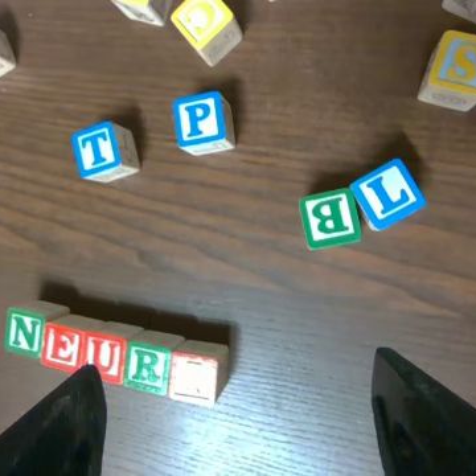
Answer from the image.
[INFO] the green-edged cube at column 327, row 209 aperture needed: 3.0 cm.
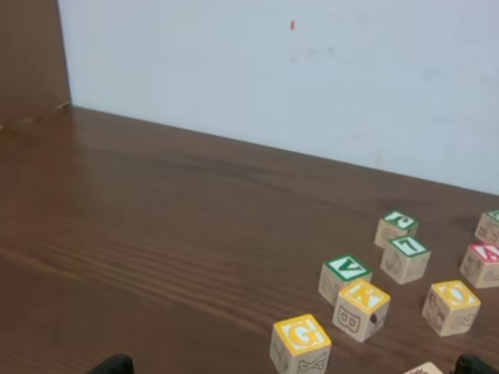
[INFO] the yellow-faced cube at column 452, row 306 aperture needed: 4.3 cm.
